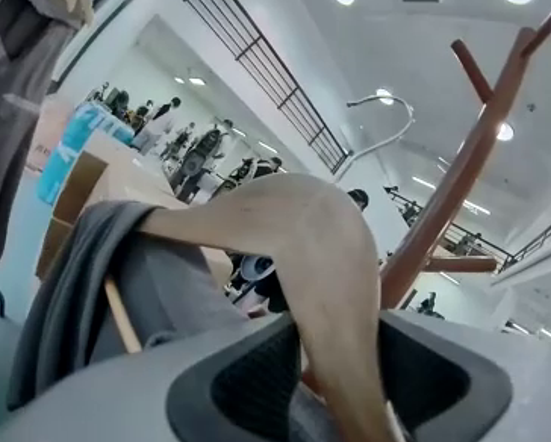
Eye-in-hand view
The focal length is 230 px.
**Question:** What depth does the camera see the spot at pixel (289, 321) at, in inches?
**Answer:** ~3.6in

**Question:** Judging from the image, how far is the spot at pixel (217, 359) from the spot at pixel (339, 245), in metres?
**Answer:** ~0.062m

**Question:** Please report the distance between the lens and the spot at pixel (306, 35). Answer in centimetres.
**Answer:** ~407.8cm

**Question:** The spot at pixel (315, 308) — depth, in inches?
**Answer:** ~3.6in

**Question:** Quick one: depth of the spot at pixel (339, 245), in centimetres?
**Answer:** ~9.4cm

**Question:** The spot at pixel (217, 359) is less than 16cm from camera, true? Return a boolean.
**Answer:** True

